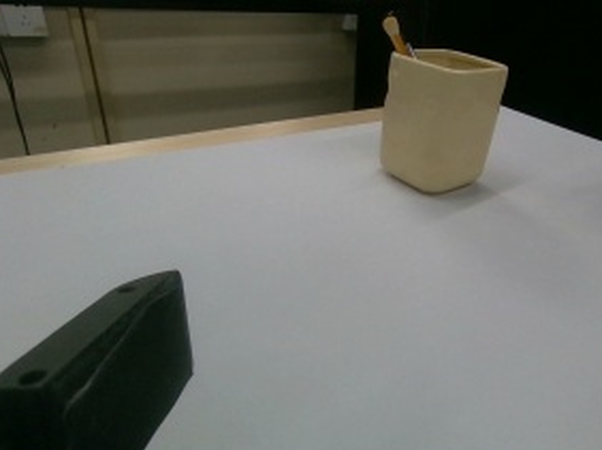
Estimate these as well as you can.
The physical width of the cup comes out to 0.10 m.
